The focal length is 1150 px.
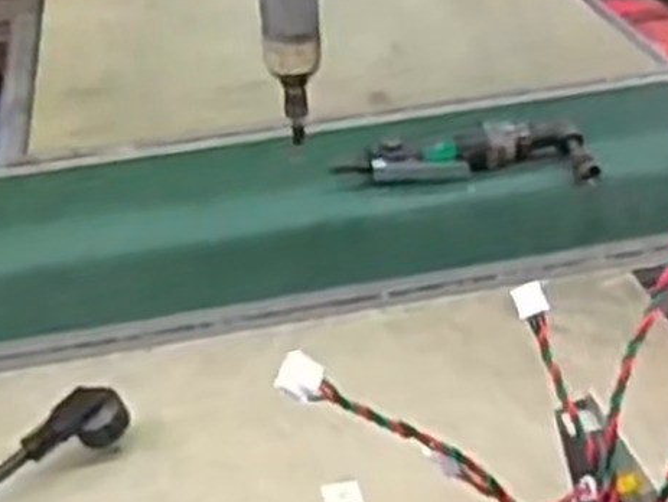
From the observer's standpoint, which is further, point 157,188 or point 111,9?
point 111,9

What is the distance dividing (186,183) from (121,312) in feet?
0.537

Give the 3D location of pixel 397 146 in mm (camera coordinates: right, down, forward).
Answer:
(60, -99, 1088)

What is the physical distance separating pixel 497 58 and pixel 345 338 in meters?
0.629

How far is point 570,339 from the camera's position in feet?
2.810

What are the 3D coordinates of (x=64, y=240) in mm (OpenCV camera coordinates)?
(-241, -10, 1038)

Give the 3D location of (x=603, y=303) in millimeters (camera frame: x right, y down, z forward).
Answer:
(209, 41, 894)

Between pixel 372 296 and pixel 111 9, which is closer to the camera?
pixel 372 296

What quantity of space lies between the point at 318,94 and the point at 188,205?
0.832 ft

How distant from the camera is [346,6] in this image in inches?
58.61

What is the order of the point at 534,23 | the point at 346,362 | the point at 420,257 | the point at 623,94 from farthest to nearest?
1. the point at 534,23
2. the point at 623,94
3. the point at 420,257
4. the point at 346,362

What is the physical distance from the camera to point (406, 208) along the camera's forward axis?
1068 mm

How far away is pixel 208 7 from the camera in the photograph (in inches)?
60.81

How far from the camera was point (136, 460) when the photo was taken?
778 mm

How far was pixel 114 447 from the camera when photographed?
2.586 feet

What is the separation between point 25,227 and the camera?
1.057 m

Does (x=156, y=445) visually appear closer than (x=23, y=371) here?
Yes

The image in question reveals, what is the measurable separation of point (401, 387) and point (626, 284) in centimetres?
21.0

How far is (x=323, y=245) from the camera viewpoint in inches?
41.10

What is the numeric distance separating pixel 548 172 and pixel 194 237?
336mm

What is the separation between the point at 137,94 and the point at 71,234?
0.309m

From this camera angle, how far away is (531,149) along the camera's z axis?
1.099m

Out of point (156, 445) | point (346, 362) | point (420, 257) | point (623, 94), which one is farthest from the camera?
point (623, 94)
